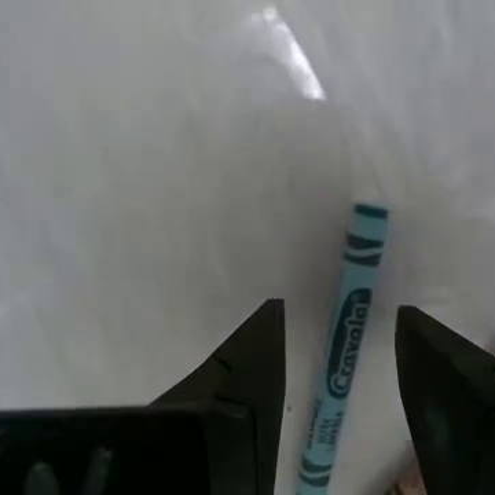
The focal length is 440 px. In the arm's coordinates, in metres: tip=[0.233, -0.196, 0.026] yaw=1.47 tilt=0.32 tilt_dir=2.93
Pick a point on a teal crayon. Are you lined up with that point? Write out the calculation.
Teal crayon: pixel (347, 330)
Going straight down, the gripper lands at: (343, 322)
Offset right in the picture: about 0.001 m
Offset up in the picture: about -0.002 m
Picture right, in the arm's axes = (cos(yaw), sin(yaw)) = (cos(1.47), sin(1.47)) = (0.101, 0.995)
Picture up, in the arm's axes = (-sin(yaw), cos(yaw)) = (-0.995, 0.101)
Move = offset right * picture right + offset up * picture up = 0.001 * (0.101, 0.995) + (-0.002) * (-0.995, 0.101) = (0.002, 0.001) m
Target = tip + move = (0.233, -0.196) + (0.002, 0.001) = (0.235, -0.195) m
Distance to move = sqrt(0.002^2 + 0.001^2) = 0.002 m
Lined up (within 0.02 m)? 0.002 < 0.02, so yes
